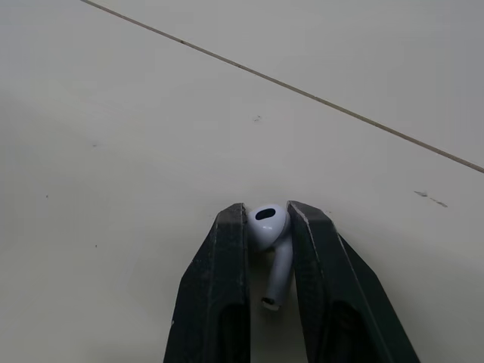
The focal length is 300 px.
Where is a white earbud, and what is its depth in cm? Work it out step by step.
Position in the image: (269, 221)
Edges: (267, 206), (276, 309)
Span in pixels = sqrt((276 - 267)^2 + (309 - 206)^2) = 103 px
Physical span ≈ 3.0 cm
Depth = focal length * physical span / span in pixels = 300 * 3.0 / 103 = 8.7 cm
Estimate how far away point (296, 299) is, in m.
0.09
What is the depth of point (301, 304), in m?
0.07
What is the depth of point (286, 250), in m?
0.09
